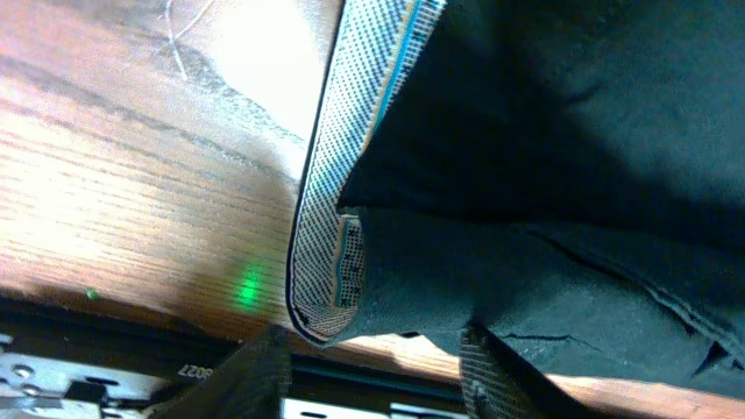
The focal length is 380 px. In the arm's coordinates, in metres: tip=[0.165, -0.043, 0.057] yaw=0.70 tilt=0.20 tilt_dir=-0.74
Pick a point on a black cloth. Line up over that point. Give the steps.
Black cloth: at (544, 191)
Where the gripper would land: (369, 192)
Error right in the image ≈ 0.072 m
Error up in the image ≈ -0.003 m
Image right, in the arm's axes = (cos(yaw), sin(yaw)) = (cos(0.70), sin(0.70)) = (0.765, 0.644)
Image up, in the arm's axes = (-sin(yaw), cos(yaw)) = (-0.644, 0.765)
Move = error right × image right + error up × image up = 0.072 × (0.765, 0.644) + (-0.003) × (-0.644, 0.765) = (0.057, 0.044) m
Target = tip + move = (0.165, -0.043) + (0.057, 0.044) = (0.222, 0.001) m
Distance to move = √(0.057² + 0.044²) = 0.072 m
Lined up already (within 0.02 m)? 0.072 ≥ 0.02, so no
